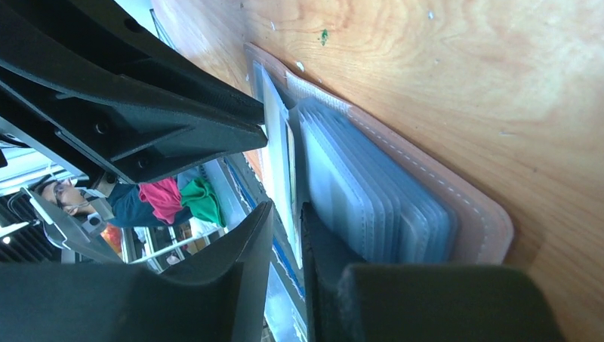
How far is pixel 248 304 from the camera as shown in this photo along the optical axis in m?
0.08

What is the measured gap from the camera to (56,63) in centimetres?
12.8

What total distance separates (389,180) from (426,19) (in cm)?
3.8

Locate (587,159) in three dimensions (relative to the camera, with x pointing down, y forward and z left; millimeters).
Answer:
(-2, 51, -45)

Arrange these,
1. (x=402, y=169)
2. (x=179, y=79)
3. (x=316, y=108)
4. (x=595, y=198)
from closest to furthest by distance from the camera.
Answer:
(x=595, y=198) < (x=402, y=169) < (x=316, y=108) < (x=179, y=79)

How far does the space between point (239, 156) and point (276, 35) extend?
0.671ft

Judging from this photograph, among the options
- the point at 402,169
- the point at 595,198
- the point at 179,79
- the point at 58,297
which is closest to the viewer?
the point at 58,297

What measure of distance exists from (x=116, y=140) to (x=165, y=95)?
41mm

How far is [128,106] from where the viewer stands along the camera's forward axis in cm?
14.1

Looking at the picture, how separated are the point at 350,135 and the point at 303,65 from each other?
0.04 meters

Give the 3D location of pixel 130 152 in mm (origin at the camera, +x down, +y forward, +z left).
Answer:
(-9, 162, 86)

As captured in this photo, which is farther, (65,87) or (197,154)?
(197,154)

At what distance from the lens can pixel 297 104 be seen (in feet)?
0.39

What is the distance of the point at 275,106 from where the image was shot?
5.51 inches

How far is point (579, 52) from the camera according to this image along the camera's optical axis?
4.7 centimetres

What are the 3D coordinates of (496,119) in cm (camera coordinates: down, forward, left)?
(-1.0, 6.2, -3.7)

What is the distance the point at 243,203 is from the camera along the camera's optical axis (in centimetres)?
38.1

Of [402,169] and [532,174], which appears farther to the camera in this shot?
[402,169]

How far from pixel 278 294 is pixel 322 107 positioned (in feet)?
1.03

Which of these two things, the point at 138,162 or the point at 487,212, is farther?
the point at 138,162

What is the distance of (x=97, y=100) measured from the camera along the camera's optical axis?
13.4 centimetres

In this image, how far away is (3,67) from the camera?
4.87 inches

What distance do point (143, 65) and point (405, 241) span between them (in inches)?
5.81
